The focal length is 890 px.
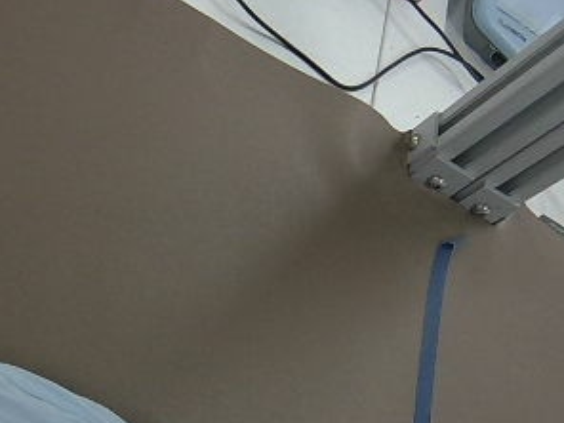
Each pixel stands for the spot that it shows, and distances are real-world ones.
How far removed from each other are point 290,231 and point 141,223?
8.1 cm

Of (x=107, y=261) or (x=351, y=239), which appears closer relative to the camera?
(x=107, y=261)

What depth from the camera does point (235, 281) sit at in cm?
40.0

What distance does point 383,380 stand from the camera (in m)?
0.423

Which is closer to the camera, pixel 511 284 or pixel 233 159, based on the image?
pixel 233 159

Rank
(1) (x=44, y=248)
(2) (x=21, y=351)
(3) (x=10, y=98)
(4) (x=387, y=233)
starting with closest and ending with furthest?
(2) (x=21, y=351)
(1) (x=44, y=248)
(3) (x=10, y=98)
(4) (x=387, y=233)

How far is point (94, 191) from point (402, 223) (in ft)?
0.582

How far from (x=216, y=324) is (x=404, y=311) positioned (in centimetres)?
11.4

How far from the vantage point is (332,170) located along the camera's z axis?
1.540 feet

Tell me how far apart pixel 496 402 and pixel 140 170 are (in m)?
0.217

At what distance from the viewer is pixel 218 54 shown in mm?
462

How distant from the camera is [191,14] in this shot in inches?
18.28

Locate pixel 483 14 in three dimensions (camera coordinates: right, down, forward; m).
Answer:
(0.166, -0.163, 0.778)

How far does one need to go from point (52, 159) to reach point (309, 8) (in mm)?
367

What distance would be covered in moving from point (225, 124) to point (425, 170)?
11.6 cm

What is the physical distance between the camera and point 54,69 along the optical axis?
0.398 metres

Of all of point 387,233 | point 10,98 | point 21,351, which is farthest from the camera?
point 387,233

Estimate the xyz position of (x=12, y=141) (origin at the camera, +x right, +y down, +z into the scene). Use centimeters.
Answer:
(-11.3, -2.9, 36.8)

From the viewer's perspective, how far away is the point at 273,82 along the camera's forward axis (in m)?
0.475

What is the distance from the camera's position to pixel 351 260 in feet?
1.468

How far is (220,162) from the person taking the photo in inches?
16.86

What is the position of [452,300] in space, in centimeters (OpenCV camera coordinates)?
(8.9, 4.7, 47.5)
